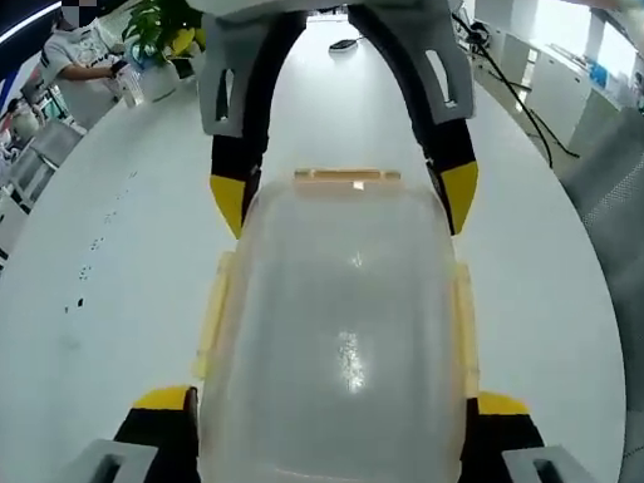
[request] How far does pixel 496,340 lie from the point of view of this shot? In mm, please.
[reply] 146 millimetres
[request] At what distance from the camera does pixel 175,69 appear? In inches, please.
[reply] 20.7 inches
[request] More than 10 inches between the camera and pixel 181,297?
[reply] no
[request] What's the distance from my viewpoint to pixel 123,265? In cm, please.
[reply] 22.5 centimetres
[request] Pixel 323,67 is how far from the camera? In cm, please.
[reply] 47.1 centimetres
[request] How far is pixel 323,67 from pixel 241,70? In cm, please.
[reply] 47.9 centimetres
